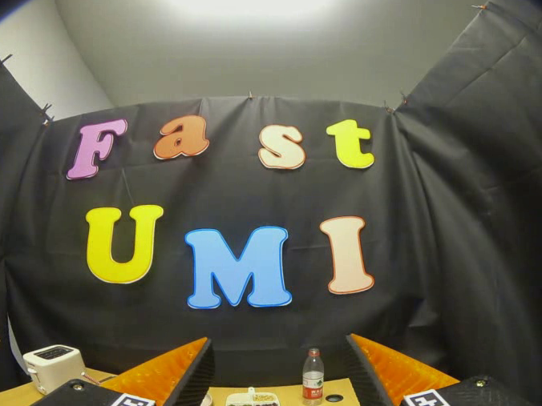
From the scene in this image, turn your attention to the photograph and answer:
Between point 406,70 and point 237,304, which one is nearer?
point 237,304

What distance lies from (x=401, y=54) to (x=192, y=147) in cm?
235.5

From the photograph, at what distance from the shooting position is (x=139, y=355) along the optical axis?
2.227ft

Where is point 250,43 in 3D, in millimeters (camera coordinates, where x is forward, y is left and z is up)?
(2018, 196, 1756)

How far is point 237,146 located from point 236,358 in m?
0.896

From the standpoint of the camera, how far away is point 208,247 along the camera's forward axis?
0.836m

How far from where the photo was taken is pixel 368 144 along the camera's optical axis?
3.478ft

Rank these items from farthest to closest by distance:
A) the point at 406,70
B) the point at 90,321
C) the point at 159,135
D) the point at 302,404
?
the point at 406,70
the point at 159,135
the point at 90,321
the point at 302,404

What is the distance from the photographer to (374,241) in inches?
34.25

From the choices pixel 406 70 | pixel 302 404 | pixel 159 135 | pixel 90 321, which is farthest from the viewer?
pixel 406 70

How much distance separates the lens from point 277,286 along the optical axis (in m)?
0.800

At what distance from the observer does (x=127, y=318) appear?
72.3 centimetres

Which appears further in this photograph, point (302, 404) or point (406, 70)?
point (406, 70)

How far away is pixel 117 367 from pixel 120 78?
2.900m

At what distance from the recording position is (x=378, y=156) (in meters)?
1.028

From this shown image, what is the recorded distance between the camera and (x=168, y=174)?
934mm

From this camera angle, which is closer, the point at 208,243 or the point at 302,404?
the point at 302,404

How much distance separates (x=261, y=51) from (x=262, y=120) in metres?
1.652

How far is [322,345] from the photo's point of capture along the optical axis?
728 millimetres

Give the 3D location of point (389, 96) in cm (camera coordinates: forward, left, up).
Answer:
(255.1, -135.3, 146.0)

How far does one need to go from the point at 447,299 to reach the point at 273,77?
8.769 ft

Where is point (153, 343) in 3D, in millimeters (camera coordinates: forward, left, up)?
(700, 418, -542)

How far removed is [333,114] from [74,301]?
4.718ft
